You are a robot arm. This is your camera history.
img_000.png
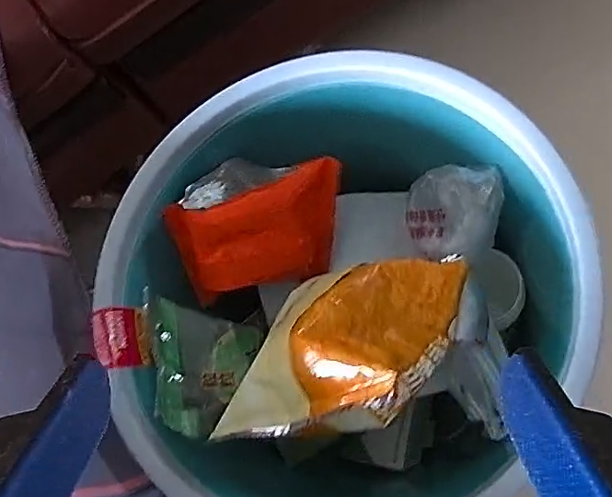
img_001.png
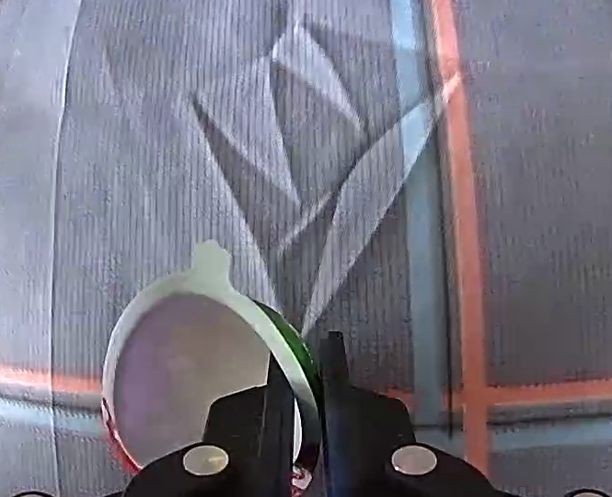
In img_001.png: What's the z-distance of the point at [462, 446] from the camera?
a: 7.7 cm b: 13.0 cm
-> b: 13.0 cm
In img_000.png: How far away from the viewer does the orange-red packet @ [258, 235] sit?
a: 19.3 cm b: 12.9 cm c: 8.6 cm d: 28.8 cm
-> d: 28.8 cm
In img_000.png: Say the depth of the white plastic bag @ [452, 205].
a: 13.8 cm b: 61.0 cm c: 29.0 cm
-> c: 29.0 cm
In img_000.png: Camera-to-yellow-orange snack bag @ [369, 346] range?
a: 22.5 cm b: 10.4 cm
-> a: 22.5 cm
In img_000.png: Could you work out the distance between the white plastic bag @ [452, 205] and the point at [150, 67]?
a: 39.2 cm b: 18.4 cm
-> a: 39.2 cm
